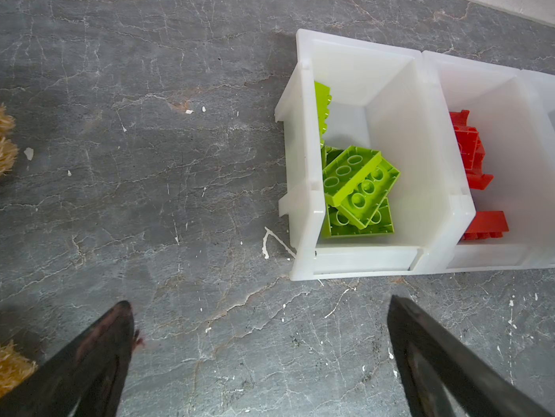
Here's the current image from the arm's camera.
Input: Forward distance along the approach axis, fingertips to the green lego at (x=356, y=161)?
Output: Around 15.2cm
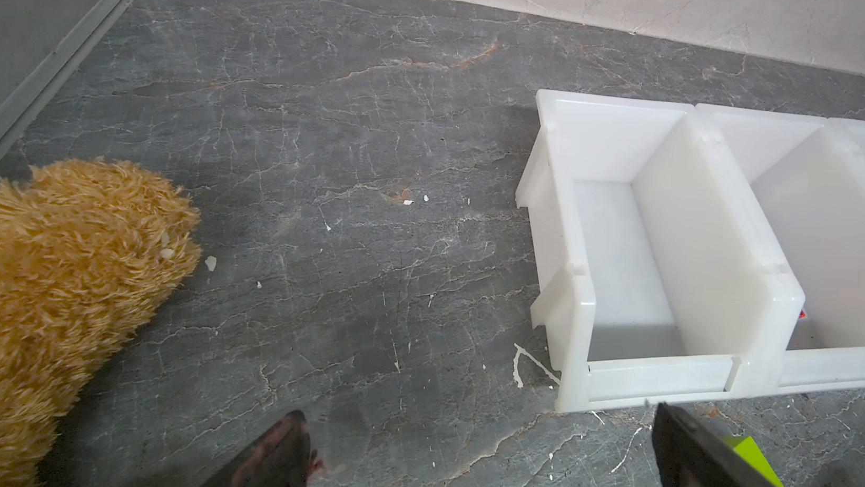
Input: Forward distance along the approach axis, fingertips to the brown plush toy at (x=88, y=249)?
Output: Around 6.2cm
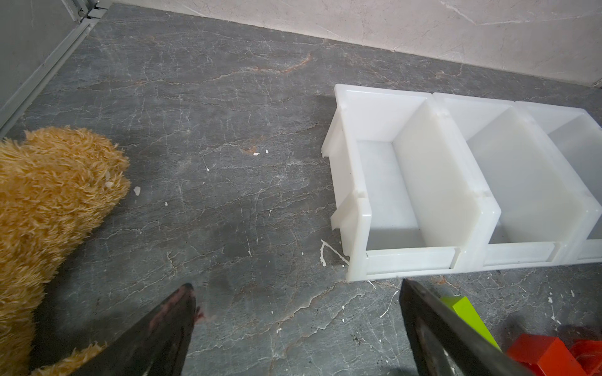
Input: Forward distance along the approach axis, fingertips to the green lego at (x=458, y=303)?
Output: Around 6.1cm
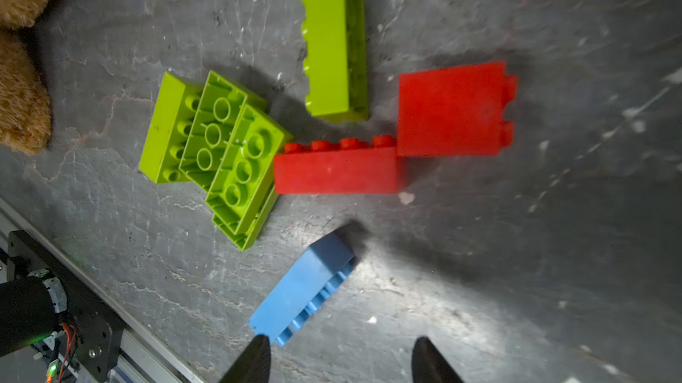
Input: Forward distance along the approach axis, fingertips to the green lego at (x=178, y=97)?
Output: Around 10.2cm
